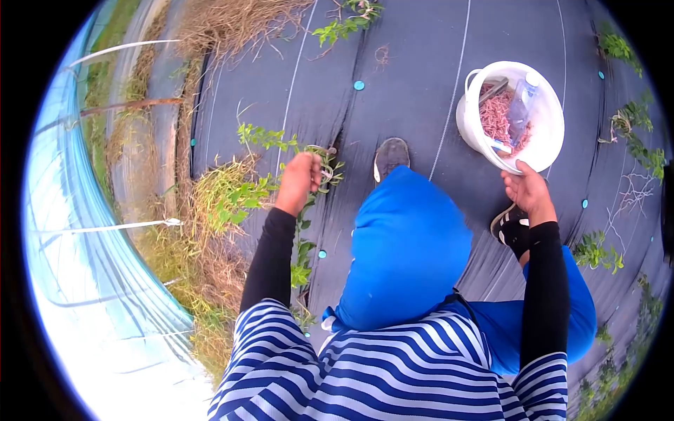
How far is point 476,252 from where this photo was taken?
0.64m

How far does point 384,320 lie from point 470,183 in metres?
0.51

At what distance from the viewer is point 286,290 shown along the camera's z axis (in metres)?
0.37

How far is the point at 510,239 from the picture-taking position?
49.2 centimetres

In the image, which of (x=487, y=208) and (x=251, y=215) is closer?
(x=487, y=208)

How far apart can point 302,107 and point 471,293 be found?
0.87m

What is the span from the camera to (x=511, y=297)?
58.4cm

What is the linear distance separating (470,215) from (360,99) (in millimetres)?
499

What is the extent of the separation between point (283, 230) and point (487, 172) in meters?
0.59

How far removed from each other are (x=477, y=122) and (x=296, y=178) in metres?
0.37

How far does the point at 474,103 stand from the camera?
32.9 cm

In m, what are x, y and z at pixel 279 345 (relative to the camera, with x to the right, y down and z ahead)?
(-0.086, 0.157, 0.214)

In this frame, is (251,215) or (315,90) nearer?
(315,90)

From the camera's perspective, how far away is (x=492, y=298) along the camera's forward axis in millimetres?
627

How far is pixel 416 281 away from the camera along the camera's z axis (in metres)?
0.22

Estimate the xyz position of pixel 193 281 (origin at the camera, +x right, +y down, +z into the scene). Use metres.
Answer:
(-0.923, 0.391, 0.968)

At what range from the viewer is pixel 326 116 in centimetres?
60.1

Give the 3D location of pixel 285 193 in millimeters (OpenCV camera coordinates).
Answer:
(-114, -38, 364)

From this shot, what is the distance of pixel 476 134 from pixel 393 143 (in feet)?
0.83

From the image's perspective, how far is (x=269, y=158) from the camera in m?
0.67
